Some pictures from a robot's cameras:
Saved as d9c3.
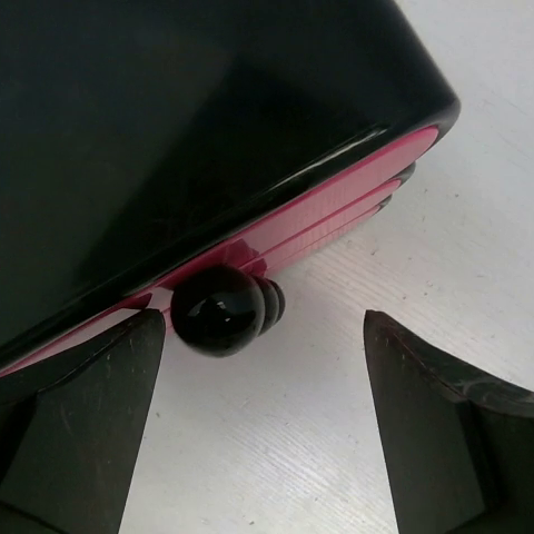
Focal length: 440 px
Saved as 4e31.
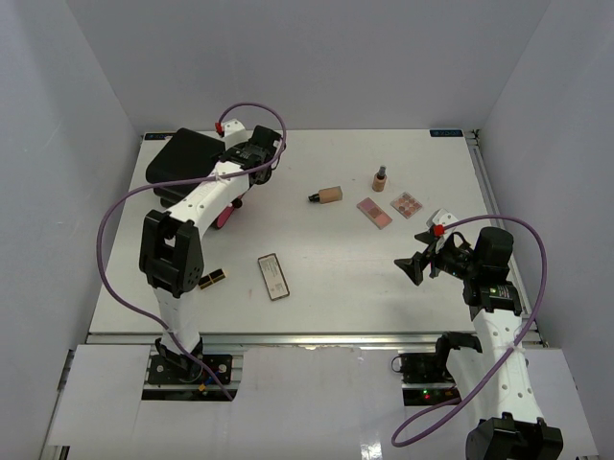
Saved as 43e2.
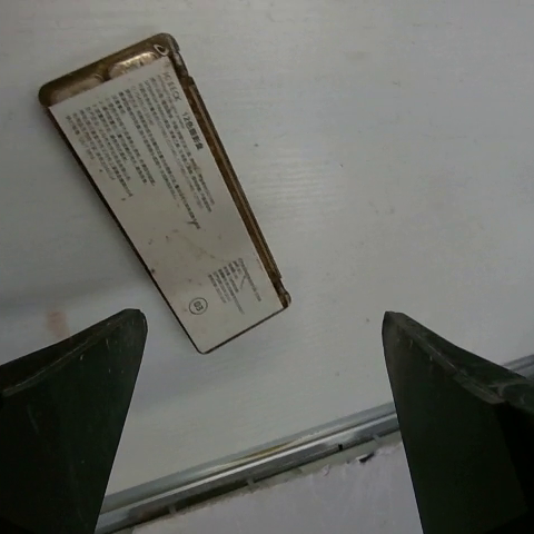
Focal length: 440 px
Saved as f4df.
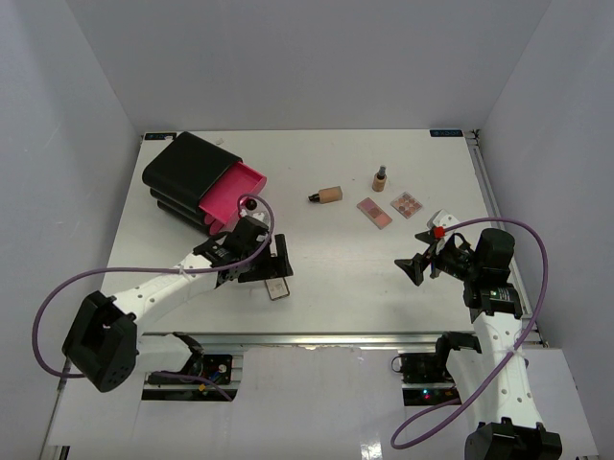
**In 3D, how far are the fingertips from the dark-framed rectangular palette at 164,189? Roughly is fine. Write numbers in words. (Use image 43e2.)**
three inches

